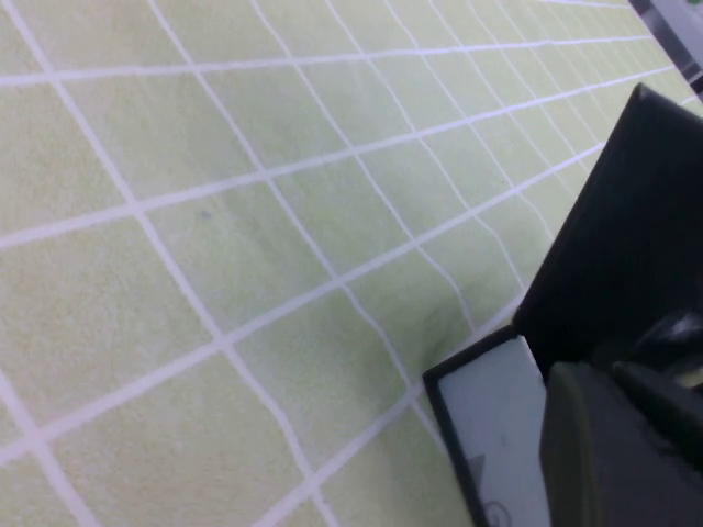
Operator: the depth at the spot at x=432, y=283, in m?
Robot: 0.225 m.
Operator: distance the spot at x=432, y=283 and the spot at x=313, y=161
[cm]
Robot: 5.7 cm.
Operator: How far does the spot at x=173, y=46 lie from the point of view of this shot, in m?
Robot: 0.213 m.
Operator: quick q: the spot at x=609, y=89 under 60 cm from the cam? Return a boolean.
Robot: True
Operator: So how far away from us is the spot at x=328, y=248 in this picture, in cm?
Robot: 20.3 cm.
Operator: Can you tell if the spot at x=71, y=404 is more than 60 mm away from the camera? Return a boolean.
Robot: True
